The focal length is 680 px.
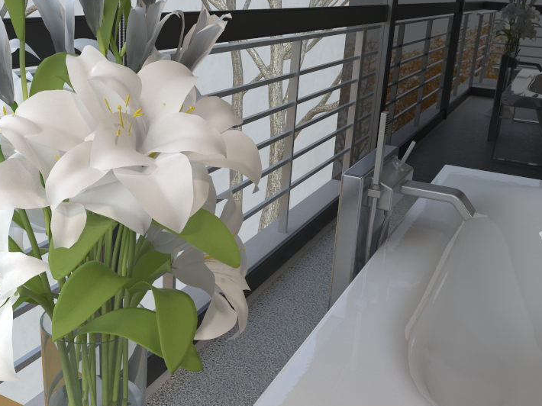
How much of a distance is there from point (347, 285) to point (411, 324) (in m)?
0.37

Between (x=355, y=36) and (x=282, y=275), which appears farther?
(x=355, y=36)

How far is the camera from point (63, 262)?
2.14ft

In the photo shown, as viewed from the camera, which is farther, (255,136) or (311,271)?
(255,136)

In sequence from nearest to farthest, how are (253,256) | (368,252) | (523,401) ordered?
(368,252)
(523,401)
(253,256)

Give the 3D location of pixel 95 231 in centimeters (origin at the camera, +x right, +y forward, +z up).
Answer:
(-18, 69, -3)

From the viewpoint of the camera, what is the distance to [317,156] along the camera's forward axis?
413cm

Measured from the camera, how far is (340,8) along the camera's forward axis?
303 centimetres

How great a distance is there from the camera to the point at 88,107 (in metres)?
0.71

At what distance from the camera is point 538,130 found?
12.2 feet

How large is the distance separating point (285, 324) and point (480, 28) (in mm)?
2164

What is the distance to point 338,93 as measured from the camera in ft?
14.4

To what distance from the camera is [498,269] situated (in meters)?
2.37

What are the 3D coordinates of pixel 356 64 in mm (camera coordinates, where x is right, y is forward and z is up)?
(782, 6218, 1272)

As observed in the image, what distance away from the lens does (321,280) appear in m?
2.83

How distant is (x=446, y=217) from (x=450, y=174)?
1.78 feet

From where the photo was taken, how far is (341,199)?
179 centimetres

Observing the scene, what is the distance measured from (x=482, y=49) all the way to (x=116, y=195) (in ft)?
11.1

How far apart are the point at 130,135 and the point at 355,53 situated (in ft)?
18.6

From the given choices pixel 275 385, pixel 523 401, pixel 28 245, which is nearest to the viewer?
pixel 275 385

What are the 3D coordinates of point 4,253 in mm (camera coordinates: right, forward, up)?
(-271, 690, -52)

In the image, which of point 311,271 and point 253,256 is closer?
point 311,271

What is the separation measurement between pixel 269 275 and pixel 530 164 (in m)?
1.82
